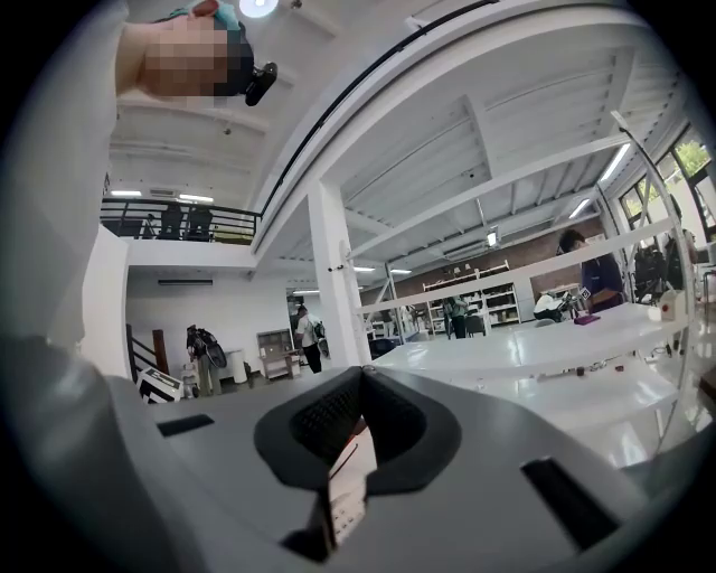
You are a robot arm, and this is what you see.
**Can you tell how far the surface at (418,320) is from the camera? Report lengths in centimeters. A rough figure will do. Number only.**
560

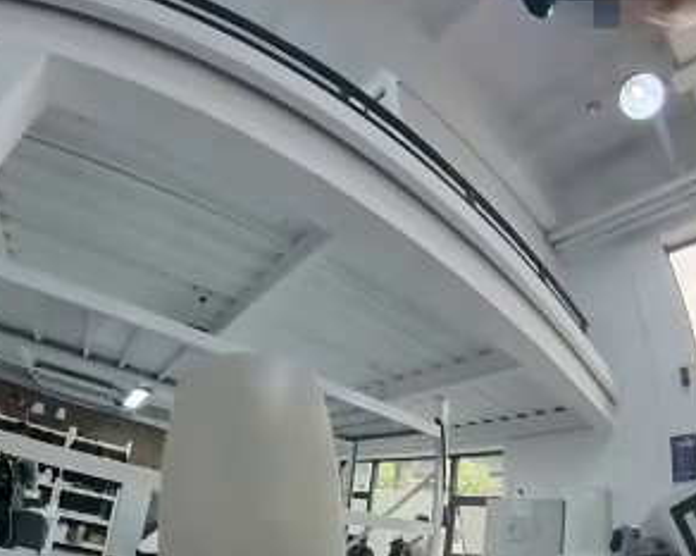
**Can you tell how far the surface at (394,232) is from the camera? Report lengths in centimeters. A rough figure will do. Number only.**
170

